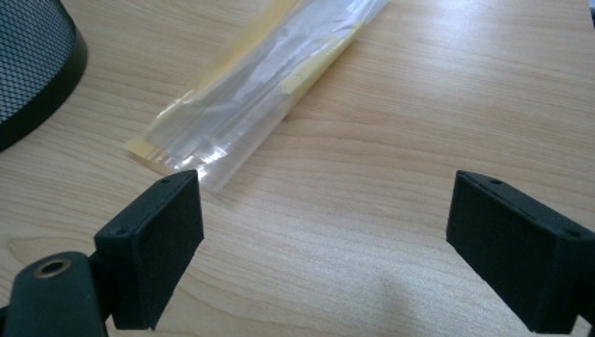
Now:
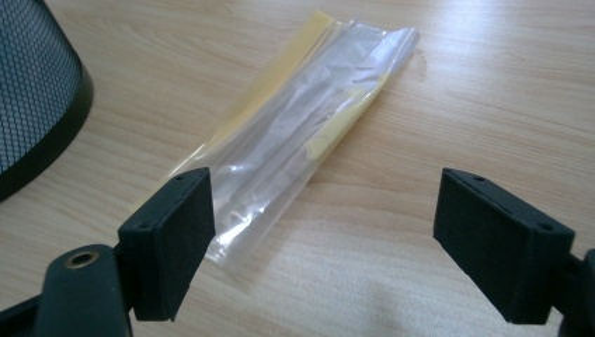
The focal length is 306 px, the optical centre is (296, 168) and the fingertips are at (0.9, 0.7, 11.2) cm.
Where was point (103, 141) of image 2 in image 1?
[98, 94]
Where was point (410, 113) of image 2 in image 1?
[382, 58]
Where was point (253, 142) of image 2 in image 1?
[235, 87]
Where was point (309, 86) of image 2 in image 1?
[289, 38]
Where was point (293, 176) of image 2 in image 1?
[268, 108]
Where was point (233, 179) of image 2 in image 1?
[216, 118]
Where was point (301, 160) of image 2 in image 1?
[275, 95]
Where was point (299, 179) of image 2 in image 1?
[274, 111]
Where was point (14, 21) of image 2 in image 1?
out of view
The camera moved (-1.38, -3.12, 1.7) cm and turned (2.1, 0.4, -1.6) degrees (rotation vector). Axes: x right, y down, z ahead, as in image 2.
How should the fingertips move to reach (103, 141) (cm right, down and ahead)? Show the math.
Match in image 1: (98, 94)
Lens distortion: small
With the camera's turn undone = (98, 94) rotated by (-2.1, -0.4, 1.6) degrees = (99, 100)
Parallax in y = 100 − 141 = -41 px
Pixels from centre = 100 − 168 = -68 px
Depth = (focal length × move down − pixels from centre × move ahead) ÷ parallax = (306 × (-3.12) − (-68) × 1.7) ÷ (-41) = (-954.72 − (-115.6)) ÷ (-41) = -839.12 ÷ (-41) = 20.5 cm
Right of the camera ≈ -13.1 cm
Down from the camera ≈ -1.8 cm
From the fingertips = (right, down, depth) − fingertips = (-13.1, -1.8, 20.5) − (0.9, 0.7, 11.2) = (-14.0, -2.5, 9.3) cm
Between the fingers? no
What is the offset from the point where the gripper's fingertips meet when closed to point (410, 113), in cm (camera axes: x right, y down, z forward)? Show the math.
Match in image 1: (382, 58)
Lens distortion: small
With the camera's turn undone = (382, 58) rotated by (-2.1, -0.4, 1.6) degrees = (382, 73)
Parallax in y = 73 − 113 = -40 px
Pixels from centre = 73 − 168 = -95 px
Depth = (focal length × move down − pixels from centre × move ahead) ÷ parallax = (306 × (-3.12) − (-95) × 1.7) ÷ (-40) = (-954.72 − (-161.5)) ÷ (-40) = -793.22 ÷ (-40) = 19.8 cm
Right of the camera = (x − centre x) × depth ÷ focal length = (410 − 296) × 19.8 ÷ 306 = 7.4 cm
Down from the camera = (y − centre y) × depth ÷ focal length = (113 − 168) × 19.8 ÷ 306 = -3.6 cm
From the fingertips = (right, down, depth) − fingertips = (7.4, -3.6, 19.8) − (0.9, 0.7, 11.2) = (6.5, -4.3, 8.6) cm
Between the fingers? no
